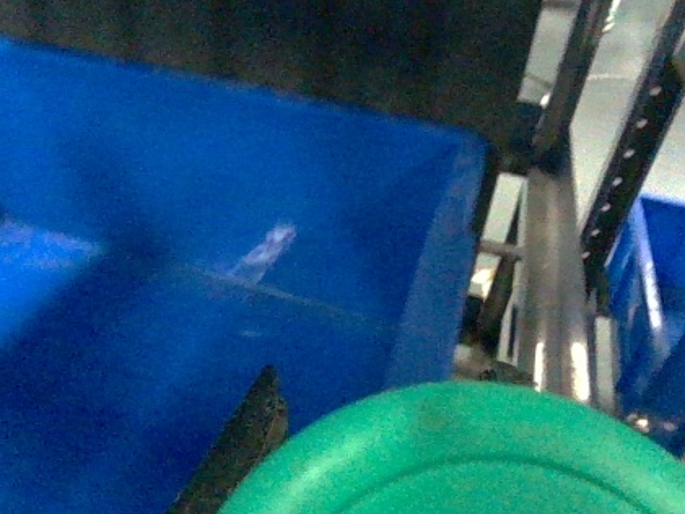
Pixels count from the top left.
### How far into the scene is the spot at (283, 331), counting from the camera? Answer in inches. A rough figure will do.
Around 19 in.

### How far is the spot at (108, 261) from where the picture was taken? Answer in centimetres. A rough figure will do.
That's 53 cm.

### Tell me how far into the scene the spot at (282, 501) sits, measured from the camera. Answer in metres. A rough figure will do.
Roughly 0.10 m.

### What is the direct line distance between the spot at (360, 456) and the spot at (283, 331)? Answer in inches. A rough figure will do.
~15 in

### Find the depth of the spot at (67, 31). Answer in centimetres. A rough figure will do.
Approximately 46 cm.

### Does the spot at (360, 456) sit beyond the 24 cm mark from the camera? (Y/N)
N

